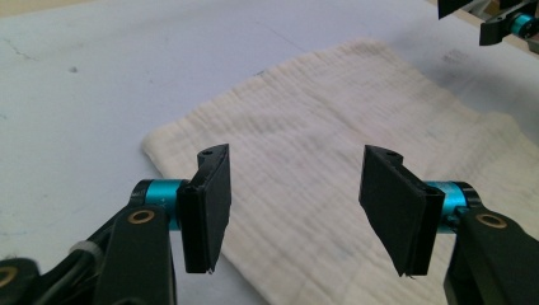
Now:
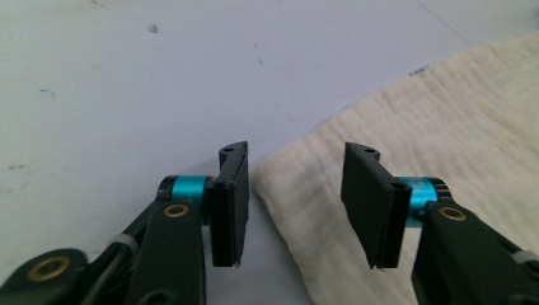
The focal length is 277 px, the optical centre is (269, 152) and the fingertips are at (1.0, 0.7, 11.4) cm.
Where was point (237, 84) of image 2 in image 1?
[134, 96]
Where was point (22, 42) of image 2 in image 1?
out of view
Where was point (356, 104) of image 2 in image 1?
[213, 97]
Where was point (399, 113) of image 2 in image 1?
[243, 99]
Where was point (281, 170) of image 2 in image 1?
[160, 138]
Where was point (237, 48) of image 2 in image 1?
[134, 75]
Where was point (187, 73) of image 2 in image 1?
[99, 94]
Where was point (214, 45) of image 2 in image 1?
[118, 75]
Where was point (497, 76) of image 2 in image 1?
[317, 70]
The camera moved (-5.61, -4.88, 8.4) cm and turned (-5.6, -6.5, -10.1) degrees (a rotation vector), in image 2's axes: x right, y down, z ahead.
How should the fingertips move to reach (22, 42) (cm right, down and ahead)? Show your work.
Same point in image 1: out of view, so can't triangulate
Estimated depth: about 12.6 cm
Right of the camera: about -11.4 cm
Down from the camera: about -5.1 cm
Offset = (right, down, depth) - fingertips = (-11.4, -5.1, 12.6) - (1.0, 0.7, 11.4) = (-12.4, -5.8, 1.2) cm
Between the fingers? no
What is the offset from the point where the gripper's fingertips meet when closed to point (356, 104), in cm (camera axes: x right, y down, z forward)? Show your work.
Same point in image 1: (213, 97)
Lens distortion: small
Without the rotation = (213, 97) rotated by (5.6, 6.5, 10.1) degrees = (257, 63)
Disparity in x = 257 - 356 = -99 px
Pixels from centre = 257 - 269 = -12 px
Depth = (focal length * move right - pixels from centre * move ahead) / disparity = (277 * (-5.61) - (-12) * 8.4) / (-99) = (-1553.97 - (-100.8)) / (-99) = -1453.17 / (-99) = 14.7 cm
Right of the camera = (x - centre x) * depth / focal length = (356 - 269) * 14.7 / 277 = 4.6 cm
Down from the camera = (y - centre y) * depth / focal length = (104 - 152) * 14.7 / 277 = -2.5 cm
Offset = (right, down, depth) - fingertips = (4.6, -2.5, 14.7) - (1.0, 0.7, 11.4) = (3.6, -3.2, 3.3) cm
Between the fingers? no
